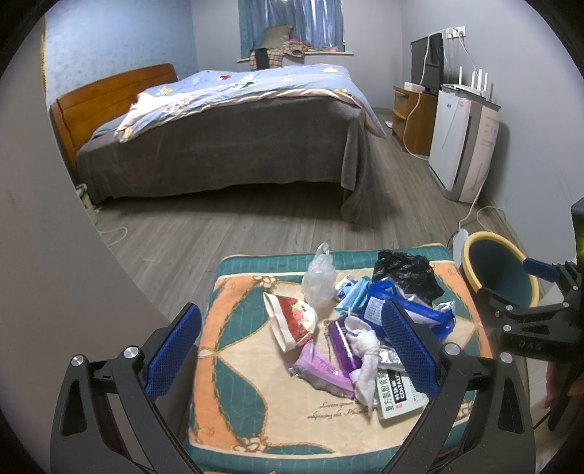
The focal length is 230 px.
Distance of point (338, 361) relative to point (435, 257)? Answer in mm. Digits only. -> 299
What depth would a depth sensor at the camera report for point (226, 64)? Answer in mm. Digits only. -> 2426
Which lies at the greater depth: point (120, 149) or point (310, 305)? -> point (120, 149)
